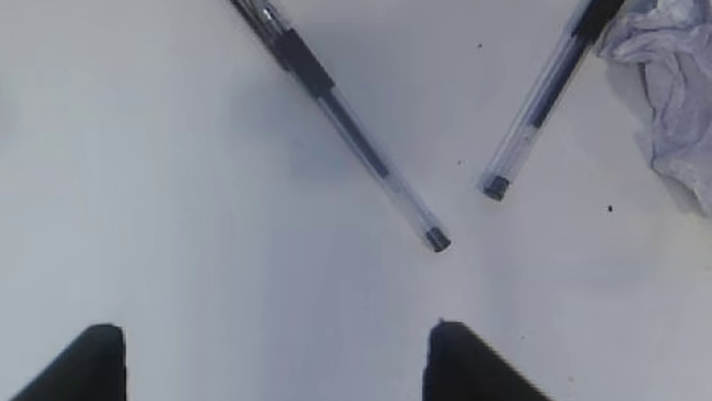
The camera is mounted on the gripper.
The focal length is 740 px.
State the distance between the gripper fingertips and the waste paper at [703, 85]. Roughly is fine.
27 centimetres
